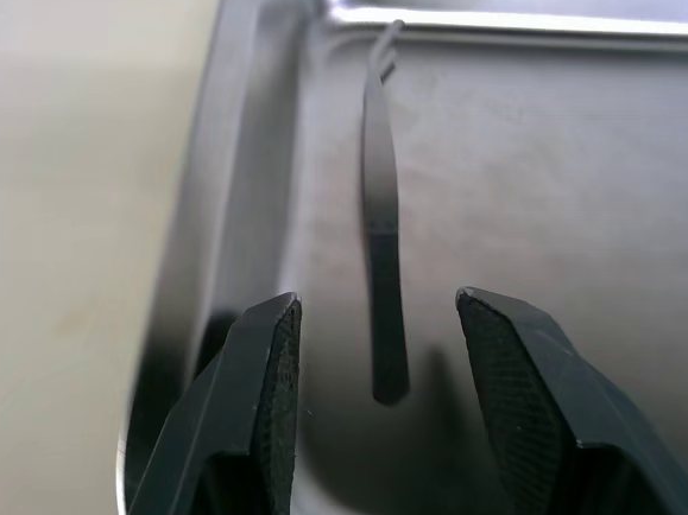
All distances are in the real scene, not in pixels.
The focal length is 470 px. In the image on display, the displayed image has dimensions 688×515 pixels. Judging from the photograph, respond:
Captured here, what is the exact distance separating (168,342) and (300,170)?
0.251 feet

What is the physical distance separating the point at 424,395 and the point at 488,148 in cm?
9.5

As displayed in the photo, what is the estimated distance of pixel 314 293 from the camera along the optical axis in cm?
13.5

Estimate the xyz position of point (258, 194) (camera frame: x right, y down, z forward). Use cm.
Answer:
(-2.6, -1.9, 14.2)

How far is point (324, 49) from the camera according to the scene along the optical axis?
0.622 feet

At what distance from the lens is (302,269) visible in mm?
139

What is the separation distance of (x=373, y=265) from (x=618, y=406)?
8.6cm

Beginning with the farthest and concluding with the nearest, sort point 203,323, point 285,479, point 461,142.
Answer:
point 461,142 → point 203,323 → point 285,479

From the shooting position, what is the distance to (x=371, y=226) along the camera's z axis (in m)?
0.148

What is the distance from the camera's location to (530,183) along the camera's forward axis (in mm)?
161

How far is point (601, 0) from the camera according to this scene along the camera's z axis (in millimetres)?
196

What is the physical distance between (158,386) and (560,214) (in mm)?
130

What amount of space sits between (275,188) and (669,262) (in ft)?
0.409

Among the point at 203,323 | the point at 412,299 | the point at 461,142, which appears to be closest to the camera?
the point at 203,323

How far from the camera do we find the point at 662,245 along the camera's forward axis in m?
0.148

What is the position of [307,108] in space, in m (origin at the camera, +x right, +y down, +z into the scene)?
(-0.014, -0.055, 0.174)

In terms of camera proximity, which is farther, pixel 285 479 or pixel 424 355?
pixel 424 355

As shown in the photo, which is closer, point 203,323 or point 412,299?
point 203,323

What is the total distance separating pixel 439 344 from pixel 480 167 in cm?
7.0

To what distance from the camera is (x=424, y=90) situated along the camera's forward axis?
184 mm

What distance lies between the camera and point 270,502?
0.061 m

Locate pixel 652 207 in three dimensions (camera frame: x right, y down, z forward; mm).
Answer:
(103, -17, 156)
